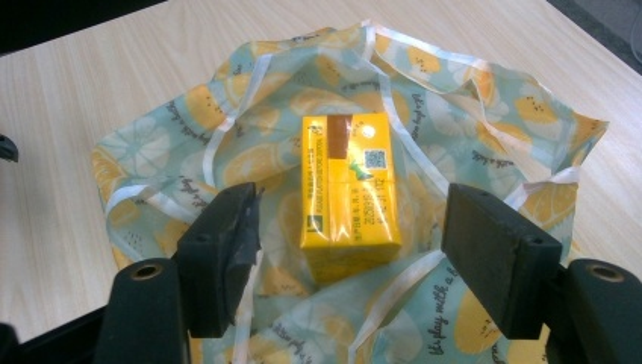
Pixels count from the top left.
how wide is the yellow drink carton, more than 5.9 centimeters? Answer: No
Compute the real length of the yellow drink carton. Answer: About 7.2 centimeters
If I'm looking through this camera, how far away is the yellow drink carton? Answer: About 13.5 centimeters
